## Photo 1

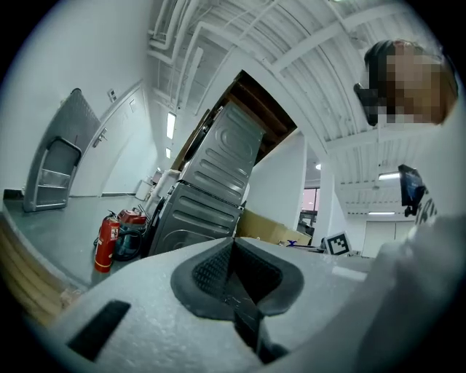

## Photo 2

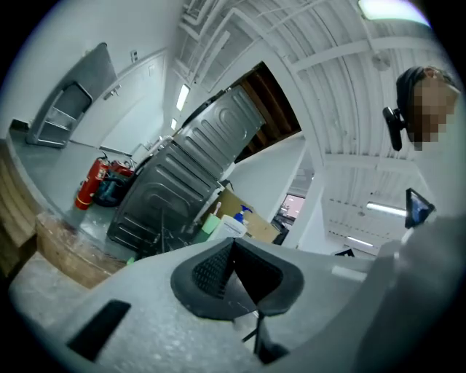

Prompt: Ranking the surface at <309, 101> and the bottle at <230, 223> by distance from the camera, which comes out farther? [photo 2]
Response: the surface at <309, 101>

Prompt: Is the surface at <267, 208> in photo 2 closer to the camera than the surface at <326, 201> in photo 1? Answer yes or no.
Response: yes

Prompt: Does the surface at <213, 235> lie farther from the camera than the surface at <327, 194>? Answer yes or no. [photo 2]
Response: no

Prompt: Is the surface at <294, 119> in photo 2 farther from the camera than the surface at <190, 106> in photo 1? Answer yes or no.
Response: no

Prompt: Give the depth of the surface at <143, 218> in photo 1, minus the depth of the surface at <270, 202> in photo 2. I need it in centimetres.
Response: -52 cm

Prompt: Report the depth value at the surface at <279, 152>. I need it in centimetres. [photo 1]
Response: 199 cm

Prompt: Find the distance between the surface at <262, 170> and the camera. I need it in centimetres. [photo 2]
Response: 194 cm

